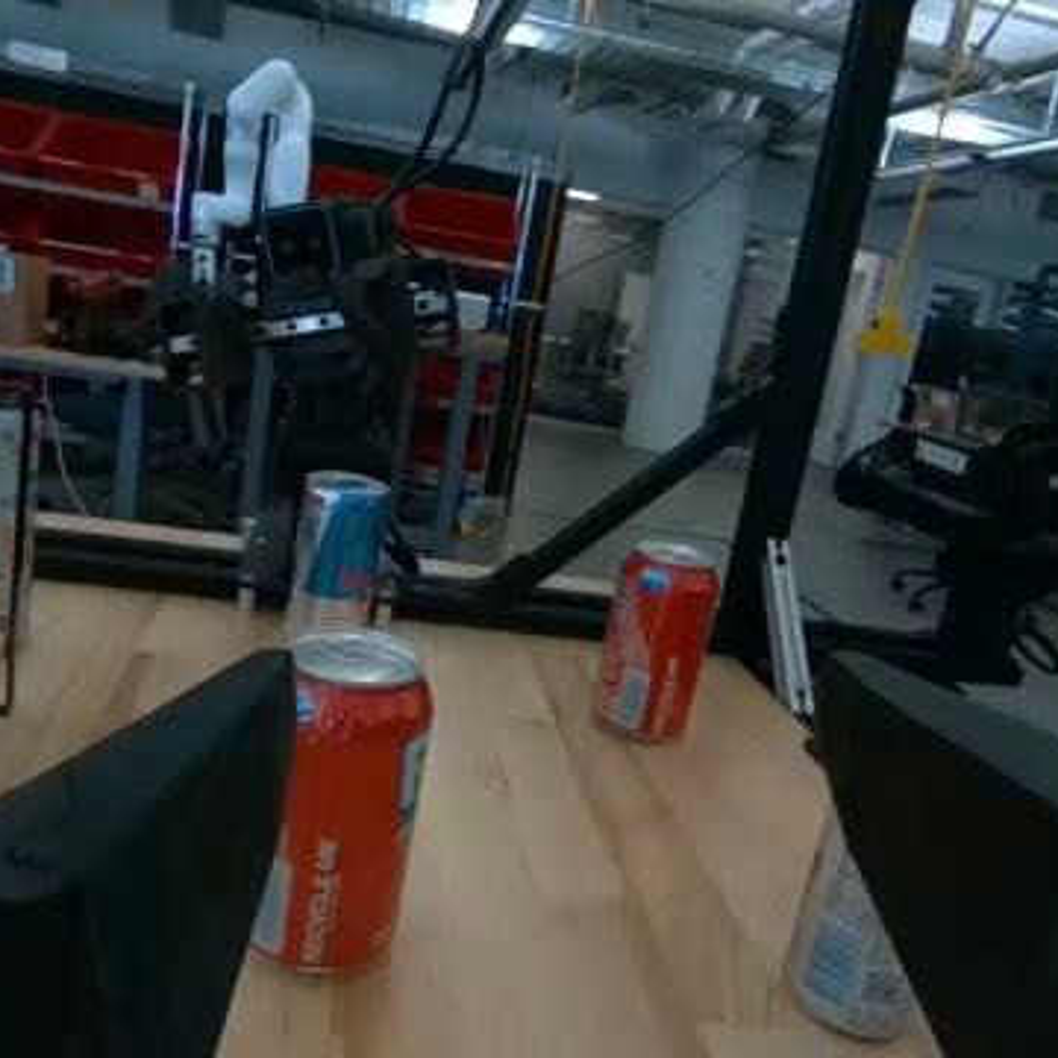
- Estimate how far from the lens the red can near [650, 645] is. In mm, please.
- I'd estimate 606 mm.
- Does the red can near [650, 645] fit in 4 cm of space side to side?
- No.
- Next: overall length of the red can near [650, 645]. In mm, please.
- 129 mm or so.
